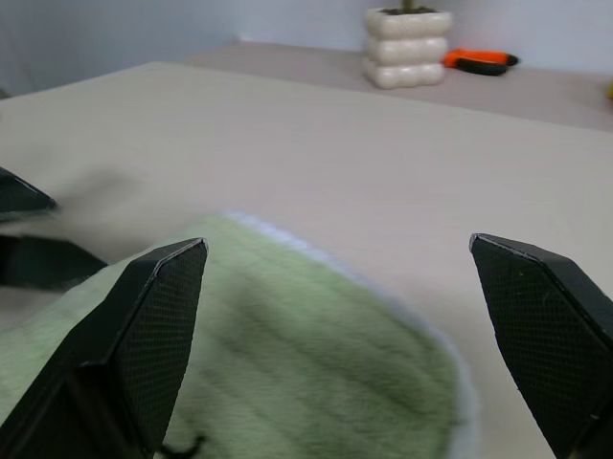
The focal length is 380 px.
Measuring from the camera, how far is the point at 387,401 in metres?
0.125

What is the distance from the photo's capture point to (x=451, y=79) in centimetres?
47.6

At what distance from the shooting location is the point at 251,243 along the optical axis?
0.692ft

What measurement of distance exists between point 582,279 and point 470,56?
0.538 metres

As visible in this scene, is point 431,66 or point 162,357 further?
point 431,66

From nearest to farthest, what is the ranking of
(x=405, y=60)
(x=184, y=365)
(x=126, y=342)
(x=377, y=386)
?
(x=126, y=342) < (x=184, y=365) < (x=377, y=386) < (x=405, y=60)

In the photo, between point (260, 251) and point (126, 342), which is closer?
point (126, 342)

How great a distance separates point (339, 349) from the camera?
14.4cm

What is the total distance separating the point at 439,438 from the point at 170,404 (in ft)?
0.277

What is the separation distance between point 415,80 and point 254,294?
39.0cm

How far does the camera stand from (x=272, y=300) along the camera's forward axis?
6.70 inches

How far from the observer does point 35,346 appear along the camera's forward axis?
159 millimetres

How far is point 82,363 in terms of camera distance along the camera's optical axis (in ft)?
0.182

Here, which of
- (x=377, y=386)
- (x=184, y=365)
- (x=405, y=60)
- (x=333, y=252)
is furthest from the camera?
(x=405, y=60)

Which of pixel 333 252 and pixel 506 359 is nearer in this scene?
pixel 506 359

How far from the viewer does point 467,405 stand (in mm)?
121

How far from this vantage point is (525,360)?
7.6 centimetres

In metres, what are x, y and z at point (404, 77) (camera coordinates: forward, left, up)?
(0.458, -0.125, 0.184)

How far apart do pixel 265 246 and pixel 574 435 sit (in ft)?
0.527

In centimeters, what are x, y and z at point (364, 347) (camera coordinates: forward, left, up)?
(14.3, -2.4, -4.5)

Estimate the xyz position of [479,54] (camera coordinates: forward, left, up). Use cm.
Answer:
(51.0, -24.2, 23.8)

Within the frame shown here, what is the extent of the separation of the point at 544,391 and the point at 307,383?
0.081 m
